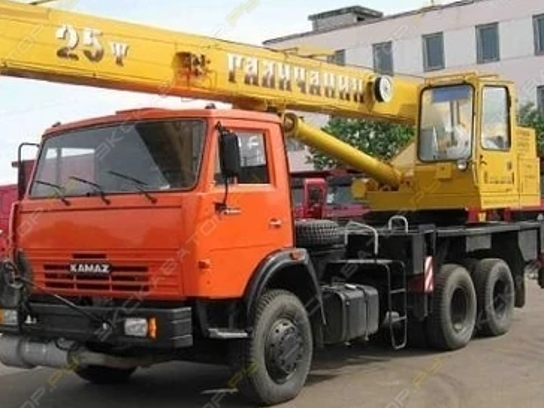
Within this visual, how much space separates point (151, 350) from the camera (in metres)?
7.48

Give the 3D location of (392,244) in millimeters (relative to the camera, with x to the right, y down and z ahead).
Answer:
(1250, 419, 9988)

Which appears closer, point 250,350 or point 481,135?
point 250,350

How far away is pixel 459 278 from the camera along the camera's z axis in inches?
432

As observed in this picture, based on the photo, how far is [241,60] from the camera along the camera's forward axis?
994 centimetres

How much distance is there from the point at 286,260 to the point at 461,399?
6.14ft

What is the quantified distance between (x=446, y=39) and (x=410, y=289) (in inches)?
1434

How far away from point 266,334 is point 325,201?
54.2ft

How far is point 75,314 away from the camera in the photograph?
7426mm

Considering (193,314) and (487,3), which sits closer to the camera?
(193,314)

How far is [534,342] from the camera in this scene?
11.0m

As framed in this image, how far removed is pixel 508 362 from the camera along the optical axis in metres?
9.85

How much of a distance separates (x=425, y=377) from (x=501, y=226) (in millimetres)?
3546

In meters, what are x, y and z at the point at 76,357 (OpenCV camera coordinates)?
(-1.53, 1.21, 7.35)

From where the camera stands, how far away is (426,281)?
33.8 feet

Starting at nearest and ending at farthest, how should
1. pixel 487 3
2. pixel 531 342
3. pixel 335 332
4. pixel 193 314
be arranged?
1. pixel 193 314
2. pixel 335 332
3. pixel 531 342
4. pixel 487 3

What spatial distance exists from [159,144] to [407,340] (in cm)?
445

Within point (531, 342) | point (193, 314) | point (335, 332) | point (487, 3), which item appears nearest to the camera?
point (193, 314)

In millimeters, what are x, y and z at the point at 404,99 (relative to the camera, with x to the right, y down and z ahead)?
(1769, -1405, 12771)

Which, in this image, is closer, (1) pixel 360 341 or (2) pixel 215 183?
(2) pixel 215 183

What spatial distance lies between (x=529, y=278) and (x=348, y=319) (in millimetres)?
10810

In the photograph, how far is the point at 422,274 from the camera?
1020 cm

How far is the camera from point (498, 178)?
1232cm
